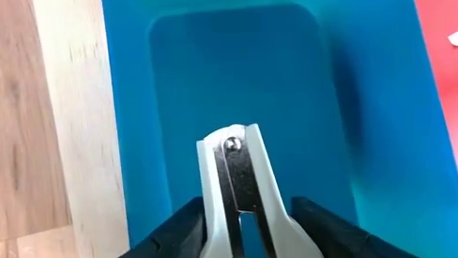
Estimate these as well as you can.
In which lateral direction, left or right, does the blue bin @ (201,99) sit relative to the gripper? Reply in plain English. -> Going by the photo, left.
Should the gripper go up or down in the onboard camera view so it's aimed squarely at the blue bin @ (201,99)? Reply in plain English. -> That's a move up.
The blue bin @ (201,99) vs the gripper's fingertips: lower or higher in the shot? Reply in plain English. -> In the shot, the blue bin @ (201,99) appears higher than the gripper's fingertips.
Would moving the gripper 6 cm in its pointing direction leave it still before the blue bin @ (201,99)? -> Yes.
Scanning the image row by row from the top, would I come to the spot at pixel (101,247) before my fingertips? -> No.
